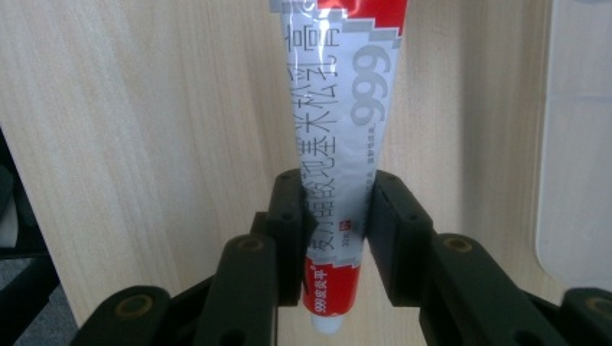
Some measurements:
Give the depth of the spot at 303,74 relative to the camera. Answer in cm. No need to be exact. Number only.
Answer:
7
Find the distance between the spot at 518,214 and the camera. Answer in cm. No need to be exact. Number only.
Answer:
15
Would the spot at 113,212 be farther from the viewpoint than the spot at 575,257?
Answer:
No.
How far into the scene is the spot at 205,185, counting from the camera, in cm? No need to be exact. Number only.
Answer:
13
Find the distance between the spot at 72,117 and the camera. Answer in cm. No need to be exact. Number only.
Answer:
12
distance from camera to the spot at 404,103, in cm? No need to be exact. Number only.
Answer:
13
